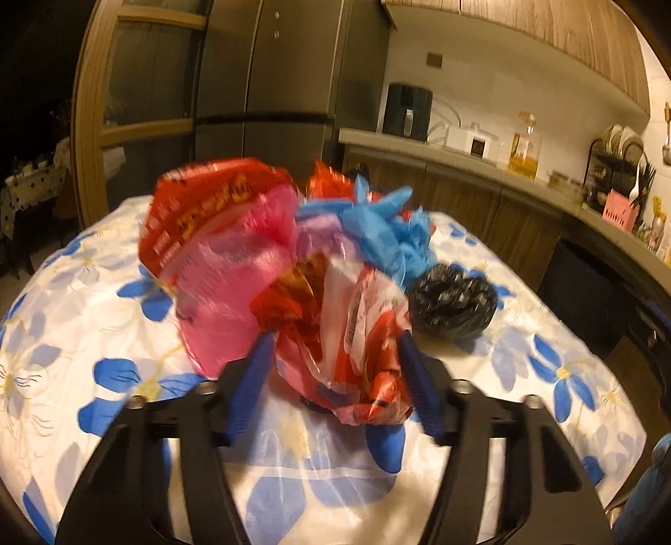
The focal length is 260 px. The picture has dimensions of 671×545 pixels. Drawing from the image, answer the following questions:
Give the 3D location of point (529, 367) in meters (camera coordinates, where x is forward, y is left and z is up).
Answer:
(0.178, -0.181, -0.086)

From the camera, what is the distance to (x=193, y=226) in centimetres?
18.3

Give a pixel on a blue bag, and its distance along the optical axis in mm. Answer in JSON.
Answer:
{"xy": [378, 227], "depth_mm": 197}

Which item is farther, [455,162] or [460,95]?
[460,95]

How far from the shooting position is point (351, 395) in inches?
4.49

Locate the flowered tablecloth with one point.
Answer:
[105,294]

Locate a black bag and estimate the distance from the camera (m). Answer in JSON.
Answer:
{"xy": [453, 302], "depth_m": 0.179}

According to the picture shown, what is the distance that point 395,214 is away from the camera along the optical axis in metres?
0.230

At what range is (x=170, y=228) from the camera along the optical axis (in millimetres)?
165

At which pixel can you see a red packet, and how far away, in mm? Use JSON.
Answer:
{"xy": [197, 206], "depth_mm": 175}

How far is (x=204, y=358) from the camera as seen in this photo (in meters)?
0.137

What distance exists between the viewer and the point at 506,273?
35.6cm

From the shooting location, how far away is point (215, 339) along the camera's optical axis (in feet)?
0.456

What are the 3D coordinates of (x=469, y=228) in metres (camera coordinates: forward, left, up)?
(0.865, -0.507, 0.173)

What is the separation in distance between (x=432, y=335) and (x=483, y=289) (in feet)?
0.195

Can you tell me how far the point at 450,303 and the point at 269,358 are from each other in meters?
0.137

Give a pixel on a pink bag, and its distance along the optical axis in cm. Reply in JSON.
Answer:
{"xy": [235, 294], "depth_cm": 13.9}

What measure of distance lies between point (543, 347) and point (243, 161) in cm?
34.3

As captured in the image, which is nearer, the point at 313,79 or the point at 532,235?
the point at 313,79

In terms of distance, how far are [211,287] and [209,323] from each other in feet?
0.070

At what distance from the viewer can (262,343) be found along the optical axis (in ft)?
0.351
